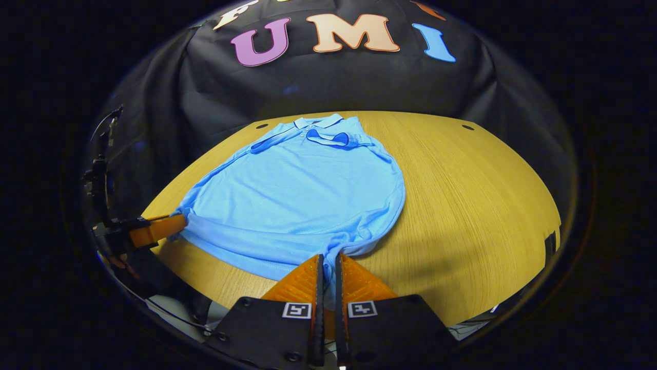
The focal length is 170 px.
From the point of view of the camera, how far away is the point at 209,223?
0.187 meters

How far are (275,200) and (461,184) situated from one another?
29.9 centimetres

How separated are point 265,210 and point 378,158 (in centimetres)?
22.1

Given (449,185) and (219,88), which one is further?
(219,88)

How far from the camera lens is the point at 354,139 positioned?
327 mm

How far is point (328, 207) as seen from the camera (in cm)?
21.1

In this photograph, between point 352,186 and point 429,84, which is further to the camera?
point 429,84

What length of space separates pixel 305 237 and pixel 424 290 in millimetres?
136

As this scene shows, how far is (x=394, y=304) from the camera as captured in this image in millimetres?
56

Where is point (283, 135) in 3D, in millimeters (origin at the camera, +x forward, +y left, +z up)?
(416, 125, 165)

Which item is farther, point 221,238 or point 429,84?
point 429,84

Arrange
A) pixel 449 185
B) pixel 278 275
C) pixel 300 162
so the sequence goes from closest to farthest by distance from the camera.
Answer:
pixel 278 275
pixel 449 185
pixel 300 162

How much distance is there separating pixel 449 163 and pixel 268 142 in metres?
0.420

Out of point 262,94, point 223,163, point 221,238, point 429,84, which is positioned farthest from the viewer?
point 262,94

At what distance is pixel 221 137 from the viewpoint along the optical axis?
2.281 feet

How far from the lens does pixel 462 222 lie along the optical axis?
151 mm

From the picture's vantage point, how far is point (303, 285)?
90 millimetres

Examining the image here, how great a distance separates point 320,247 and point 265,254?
0.060 m

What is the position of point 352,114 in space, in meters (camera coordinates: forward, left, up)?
(0.573, -0.092, 0.327)

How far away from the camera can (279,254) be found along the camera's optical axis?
15.0 centimetres

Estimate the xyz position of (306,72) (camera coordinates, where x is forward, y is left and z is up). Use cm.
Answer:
(51.5, 9.6, 55.4)

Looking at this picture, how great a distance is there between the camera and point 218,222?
0.204 meters

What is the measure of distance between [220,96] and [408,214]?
2.796 ft
